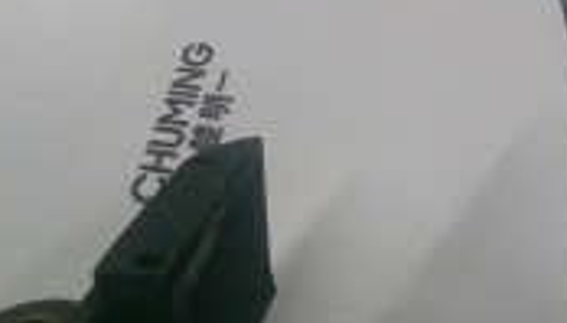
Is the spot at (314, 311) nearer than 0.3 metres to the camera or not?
Yes.

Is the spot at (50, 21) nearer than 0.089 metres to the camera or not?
No.

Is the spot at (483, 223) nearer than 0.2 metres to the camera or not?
Yes.

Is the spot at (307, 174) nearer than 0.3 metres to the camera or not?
Yes.

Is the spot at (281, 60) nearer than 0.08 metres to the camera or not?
No.

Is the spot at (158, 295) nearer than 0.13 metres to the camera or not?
Yes.

